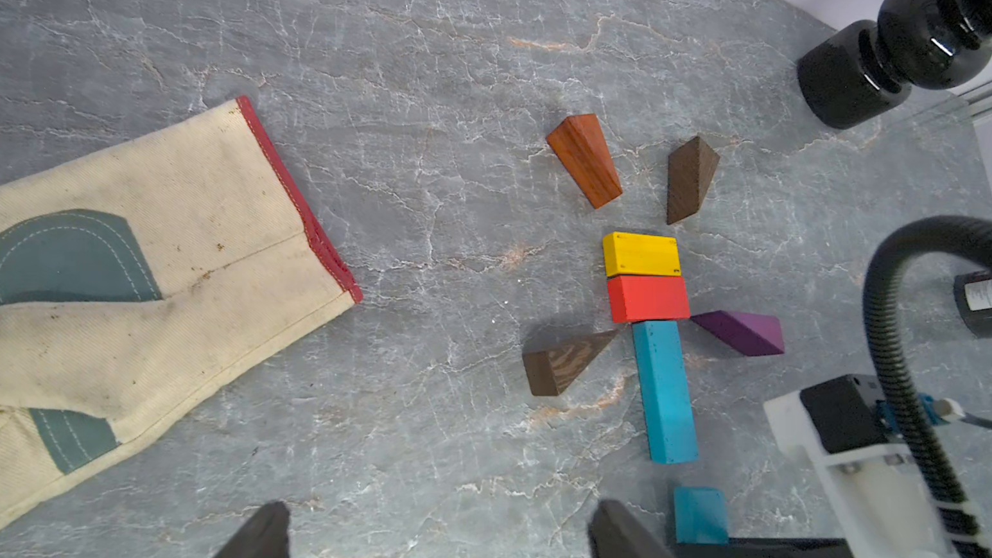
Query: Estimate how far from the lens the yellow block at [639, 255] is.
Result: In this image, the depth of the yellow block at [639, 255] is roughly 31.9 centimeters.
Query: Is the red block at [647, 298] beyond where the jaws end up after a 9.9 centimeters advance along their pointing direction?
Result: yes
Query: How much do the fingers need to go left or right to get in line with the red block at [647, 298]?
Result: The off-center distance of the red block at [647, 298] from the gripper centerline is 15.5 centimeters right.
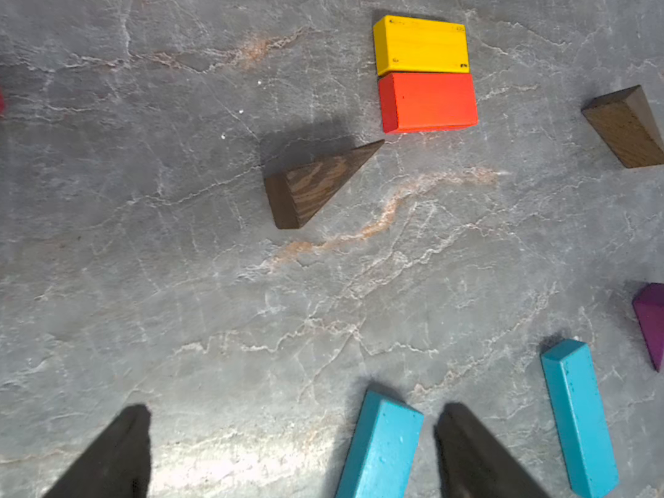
Query: Estimate how far from the lens the yellow block at [414, 44] is.
Result: In this image, the depth of the yellow block at [414, 44] is roughly 24.0 centimeters.
Query: Is the red rectangular block at [426, 100] beyond where the jaws end up after a 29 centimeters advance along their pointing direction?
Result: no
Query: How much do the fingers need to go left or right to get in line with the red rectangular block at [426, 100]?
Result: The off-center distance of the red rectangular block at [426, 100] from the gripper centerline is 8.1 centimeters right.
